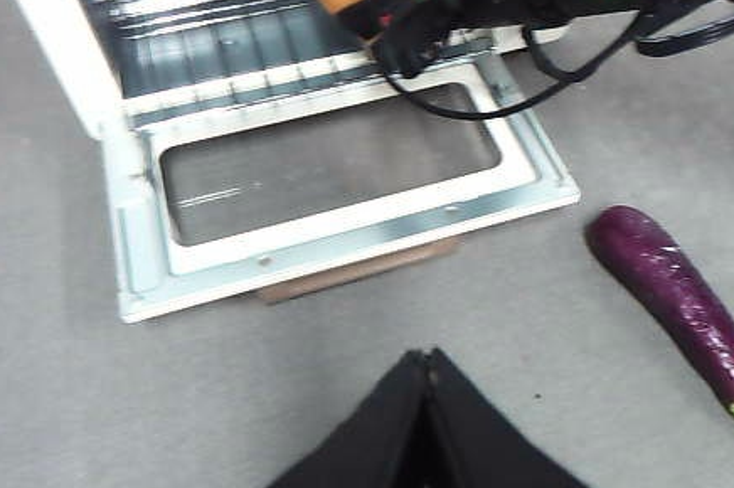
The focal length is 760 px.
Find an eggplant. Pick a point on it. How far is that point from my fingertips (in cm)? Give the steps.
Where the fingertips would meet: pixel (429, 403), depth ≈ 12.3 cm
Eggplant: pixel (630, 243), depth ≈ 48.5 cm
Ahead = object depth - fingertip depth = 48.5 - 12.3 = 36.2 cm
Right of the fingertips ≈ 13.0 cm
Down from the fingertips ≈ -1.5 cm
Total distance = sqrt(ahead^2 + right^2 + down^2) = sqrt(36.2^2 + 13.0^2 + (-1.5)^2) = 38.5 cm
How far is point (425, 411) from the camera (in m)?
0.107
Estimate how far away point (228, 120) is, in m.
0.539
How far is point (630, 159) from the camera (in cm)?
56.5
